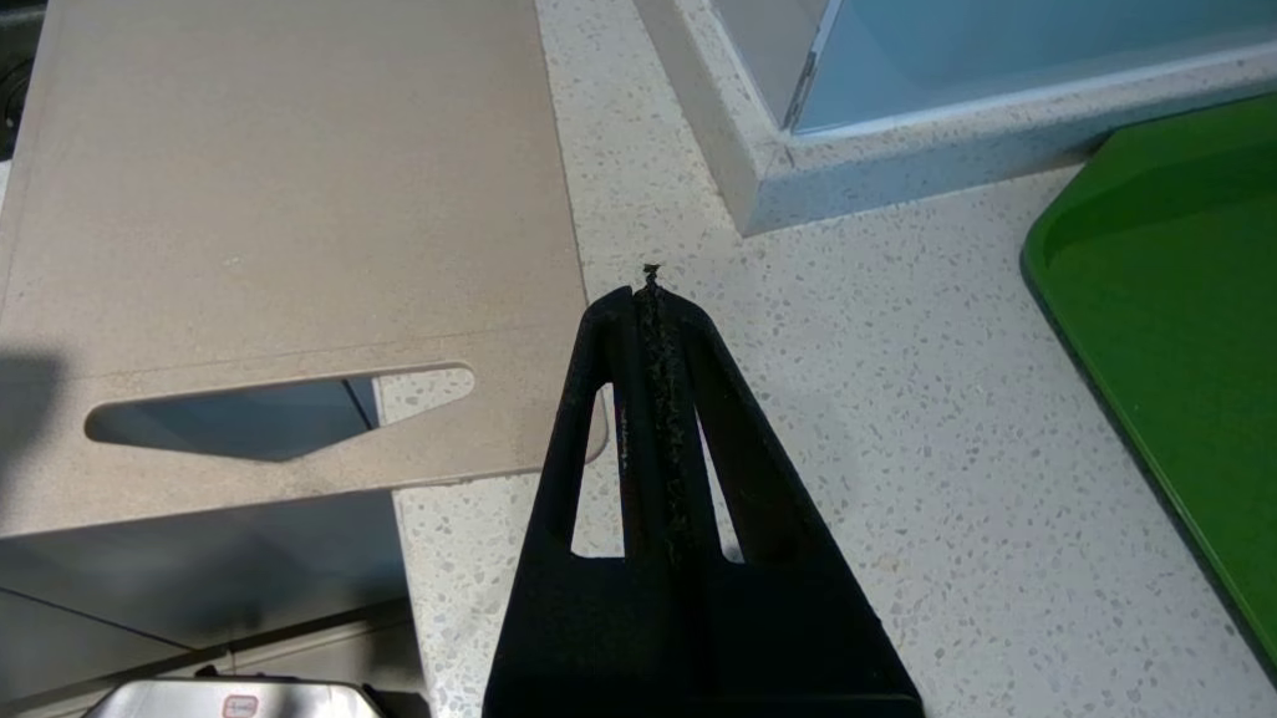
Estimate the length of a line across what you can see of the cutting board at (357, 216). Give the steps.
Physical span ≈ 25.2 cm
Edge pixels: (1, 216), (569, 216)
Span in pixels = 569 − 1 = 568 px
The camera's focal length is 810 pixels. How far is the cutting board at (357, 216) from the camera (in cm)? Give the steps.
Distance from the camera = focal length × physical span ÷ span in pixels = 810 × 25.2 ÷ 568 = 35.9 cm
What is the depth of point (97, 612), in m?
0.761
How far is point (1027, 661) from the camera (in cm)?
28.3
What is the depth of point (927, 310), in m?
0.345
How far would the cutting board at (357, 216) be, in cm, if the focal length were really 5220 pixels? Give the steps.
Distance from the camera = focal length × physical span ÷ span in pixels = 5220 × 25.2 ÷ 568 = 231.6 cm
